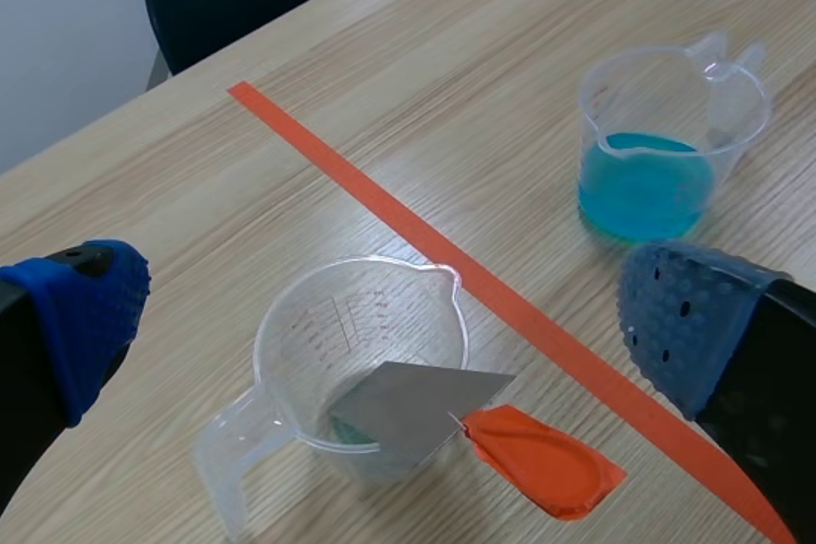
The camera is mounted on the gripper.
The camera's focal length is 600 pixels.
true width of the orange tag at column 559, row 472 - 1.8 centimetres
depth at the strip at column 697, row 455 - 28.3 centimetres
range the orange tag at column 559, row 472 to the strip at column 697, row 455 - 18.6 centimetres
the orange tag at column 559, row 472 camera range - 14.6 centimetres
